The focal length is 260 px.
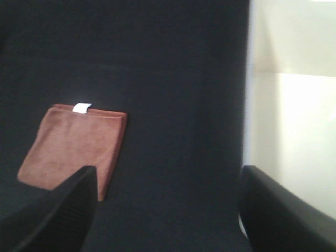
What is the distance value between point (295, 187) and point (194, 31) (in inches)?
15.23

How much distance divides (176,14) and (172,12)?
12mm

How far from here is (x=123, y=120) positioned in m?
0.527

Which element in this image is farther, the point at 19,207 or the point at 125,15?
the point at 125,15

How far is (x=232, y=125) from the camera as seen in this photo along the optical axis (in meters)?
0.501

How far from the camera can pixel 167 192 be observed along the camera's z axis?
0.465 meters

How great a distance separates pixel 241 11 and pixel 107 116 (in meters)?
0.389

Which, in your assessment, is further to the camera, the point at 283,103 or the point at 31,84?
the point at 31,84

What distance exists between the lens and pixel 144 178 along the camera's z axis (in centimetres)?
48.0

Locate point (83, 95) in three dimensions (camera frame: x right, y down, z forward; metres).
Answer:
(-0.183, -0.047, 0.571)

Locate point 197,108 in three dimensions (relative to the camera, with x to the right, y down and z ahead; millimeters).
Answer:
(58, -16, 525)

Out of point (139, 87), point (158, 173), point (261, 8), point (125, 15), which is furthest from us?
point (125, 15)

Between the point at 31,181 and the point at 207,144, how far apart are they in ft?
1.111

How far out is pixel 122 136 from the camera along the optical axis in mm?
520

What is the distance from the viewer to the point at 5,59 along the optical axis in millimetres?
639

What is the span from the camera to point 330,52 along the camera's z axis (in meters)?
0.460

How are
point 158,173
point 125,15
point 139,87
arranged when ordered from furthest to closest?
point 125,15
point 139,87
point 158,173

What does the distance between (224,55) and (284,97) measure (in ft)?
0.506

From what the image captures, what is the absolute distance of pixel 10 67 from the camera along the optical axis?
24.70 inches

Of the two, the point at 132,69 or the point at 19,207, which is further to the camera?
the point at 132,69

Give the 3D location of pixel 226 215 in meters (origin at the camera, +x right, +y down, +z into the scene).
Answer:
(0.097, 0.163, 0.439)

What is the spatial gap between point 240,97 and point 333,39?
0.178 m

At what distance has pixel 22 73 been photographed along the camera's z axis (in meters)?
0.616
